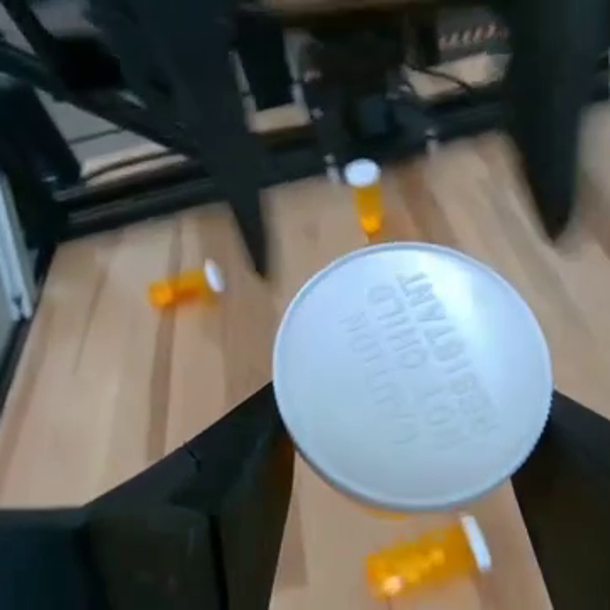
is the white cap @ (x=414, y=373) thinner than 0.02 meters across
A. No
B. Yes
A.

